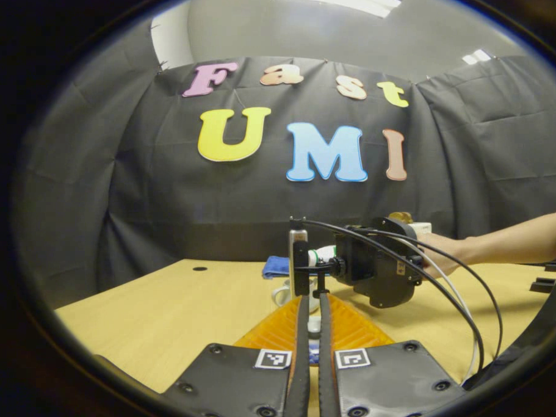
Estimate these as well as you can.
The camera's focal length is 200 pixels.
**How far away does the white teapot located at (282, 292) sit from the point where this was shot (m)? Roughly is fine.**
Approx. 0.35m.

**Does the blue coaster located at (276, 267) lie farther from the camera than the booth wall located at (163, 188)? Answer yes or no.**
No.

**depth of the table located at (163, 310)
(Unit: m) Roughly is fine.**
Approx. 0.31m.

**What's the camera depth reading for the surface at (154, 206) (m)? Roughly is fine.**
Approx. 0.78m.

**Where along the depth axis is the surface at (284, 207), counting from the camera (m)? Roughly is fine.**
Approx. 0.82m.

